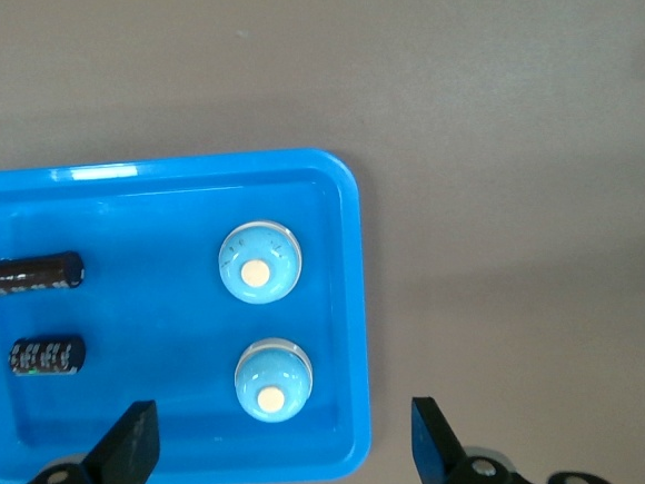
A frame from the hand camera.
The distance between the lens and the point at x=358, y=480 is 0.38 meters.
The actual distance between the point at x=212, y=446 and the point at x=26, y=15 is close to 0.37 meters.
The point at x=212, y=446 has a depth from the camera of 0.36 meters.
The point at x=26, y=15 has a depth from the camera of 0.32 meters.
